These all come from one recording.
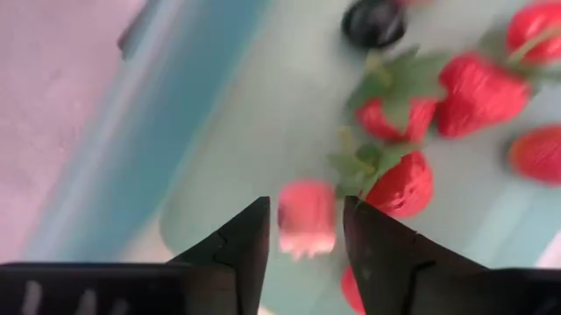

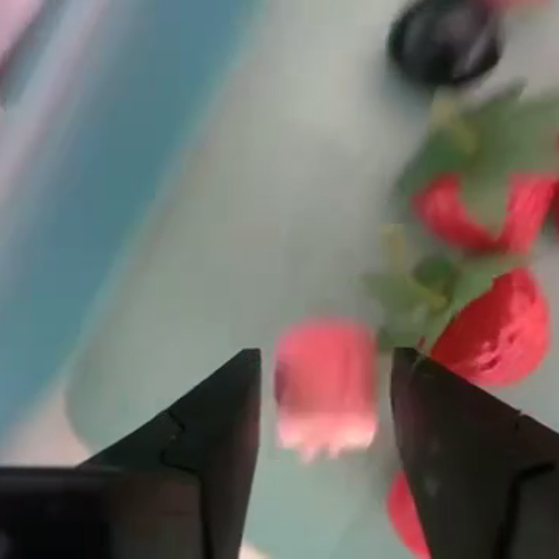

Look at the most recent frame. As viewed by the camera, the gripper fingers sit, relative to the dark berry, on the left.
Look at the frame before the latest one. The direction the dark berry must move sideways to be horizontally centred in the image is left.
